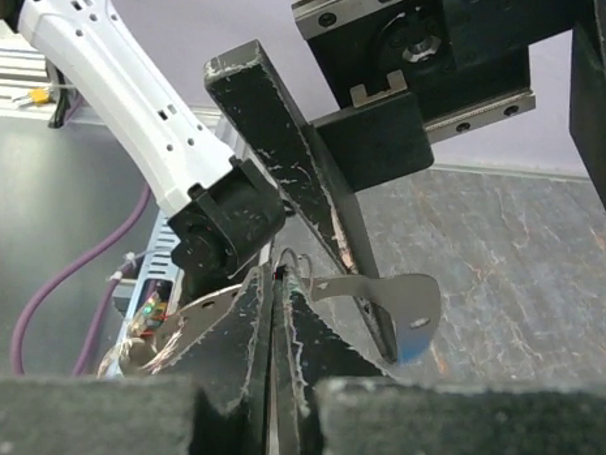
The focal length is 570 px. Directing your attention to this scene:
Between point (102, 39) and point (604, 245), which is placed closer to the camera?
point (102, 39)

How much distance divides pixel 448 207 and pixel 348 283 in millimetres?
497

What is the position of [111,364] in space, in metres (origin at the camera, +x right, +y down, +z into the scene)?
(-0.168, 0.120, 0.488)

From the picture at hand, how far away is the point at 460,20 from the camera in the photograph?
181 mm

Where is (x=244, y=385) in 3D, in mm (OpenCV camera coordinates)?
(-8, 20, 73)

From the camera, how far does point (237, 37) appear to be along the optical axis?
2.286 feet

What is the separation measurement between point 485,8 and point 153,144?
304mm

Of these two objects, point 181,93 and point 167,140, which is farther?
point 181,93

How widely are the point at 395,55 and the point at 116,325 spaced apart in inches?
15.86

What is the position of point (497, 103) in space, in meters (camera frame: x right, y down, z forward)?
(0.079, -0.050, 0.230)

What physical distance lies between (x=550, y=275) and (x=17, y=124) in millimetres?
665

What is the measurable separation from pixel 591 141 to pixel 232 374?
0.177 metres

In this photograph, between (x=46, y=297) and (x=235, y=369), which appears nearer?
(x=235, y=369)

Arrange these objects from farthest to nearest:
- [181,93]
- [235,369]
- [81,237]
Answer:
1. [181,93]
2. [81,237]
3. [235,369]

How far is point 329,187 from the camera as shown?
198 mm

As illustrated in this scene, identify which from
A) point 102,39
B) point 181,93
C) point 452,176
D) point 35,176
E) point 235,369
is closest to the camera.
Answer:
point 235,369

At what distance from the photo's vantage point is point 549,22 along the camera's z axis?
18.5 cm

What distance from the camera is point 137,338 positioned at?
19.81 inches

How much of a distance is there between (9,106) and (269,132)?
680mm

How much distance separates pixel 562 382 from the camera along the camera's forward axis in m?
0.519

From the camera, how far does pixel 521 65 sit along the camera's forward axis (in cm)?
22.0

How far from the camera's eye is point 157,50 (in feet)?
2.346

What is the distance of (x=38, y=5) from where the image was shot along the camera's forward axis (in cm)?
39.7
